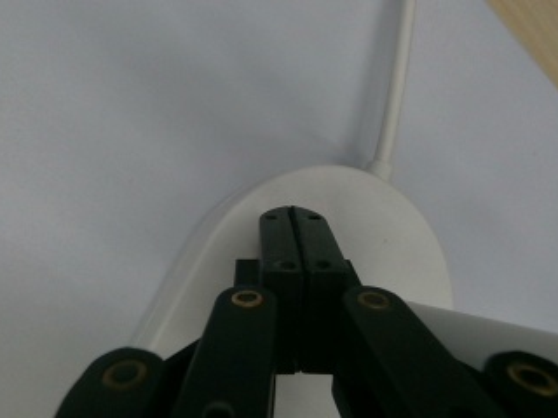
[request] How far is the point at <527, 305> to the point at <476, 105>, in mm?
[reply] About 108 mm apart.
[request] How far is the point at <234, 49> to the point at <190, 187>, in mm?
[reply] About 58 mm apart.
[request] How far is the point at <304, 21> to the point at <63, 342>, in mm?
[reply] About 154 mm apart.
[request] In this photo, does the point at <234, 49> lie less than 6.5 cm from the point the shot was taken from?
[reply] No.
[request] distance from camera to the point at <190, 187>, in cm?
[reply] Looks like 14 cm.
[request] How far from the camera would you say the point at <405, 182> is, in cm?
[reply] Around 18 cm.
